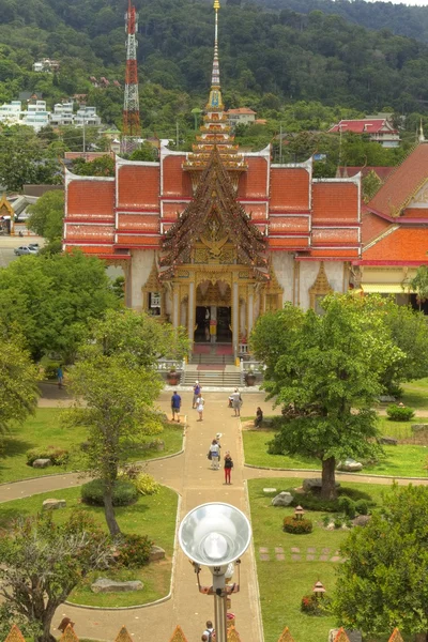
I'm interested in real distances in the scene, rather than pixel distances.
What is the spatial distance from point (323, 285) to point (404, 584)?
38186 millimetres

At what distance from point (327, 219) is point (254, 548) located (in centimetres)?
3153

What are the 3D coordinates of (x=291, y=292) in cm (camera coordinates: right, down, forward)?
(378, -138, 6353)

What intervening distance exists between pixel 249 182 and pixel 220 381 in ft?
39.4

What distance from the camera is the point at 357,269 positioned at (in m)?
72.6

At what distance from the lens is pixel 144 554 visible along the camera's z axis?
3269cm

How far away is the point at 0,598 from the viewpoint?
30109 mm

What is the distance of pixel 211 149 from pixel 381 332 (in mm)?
21380

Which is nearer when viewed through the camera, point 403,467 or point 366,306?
point 403,467

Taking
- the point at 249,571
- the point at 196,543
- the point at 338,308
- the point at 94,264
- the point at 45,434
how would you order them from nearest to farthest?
the point at 196,543
the point at 249,571
the point at 338,308
the point at 45,434
the point at 94,264

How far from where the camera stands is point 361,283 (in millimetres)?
71188

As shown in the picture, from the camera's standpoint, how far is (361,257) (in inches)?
2501

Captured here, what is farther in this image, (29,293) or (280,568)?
(29,293)

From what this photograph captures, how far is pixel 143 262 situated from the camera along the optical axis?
63.3 metres

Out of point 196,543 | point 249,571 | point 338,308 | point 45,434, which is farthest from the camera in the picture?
point 45,434

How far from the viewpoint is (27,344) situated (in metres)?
51.1

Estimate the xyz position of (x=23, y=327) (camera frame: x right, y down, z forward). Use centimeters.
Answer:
(-744, 27, 5078)

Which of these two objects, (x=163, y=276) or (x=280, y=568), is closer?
(x=280, y=568)

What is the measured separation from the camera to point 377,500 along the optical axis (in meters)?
38.5

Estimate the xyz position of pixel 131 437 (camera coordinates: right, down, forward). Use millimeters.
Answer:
(-2277, 3188, 35781)

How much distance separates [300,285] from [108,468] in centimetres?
3093

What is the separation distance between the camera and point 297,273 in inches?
2499

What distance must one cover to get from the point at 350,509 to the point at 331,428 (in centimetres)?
242
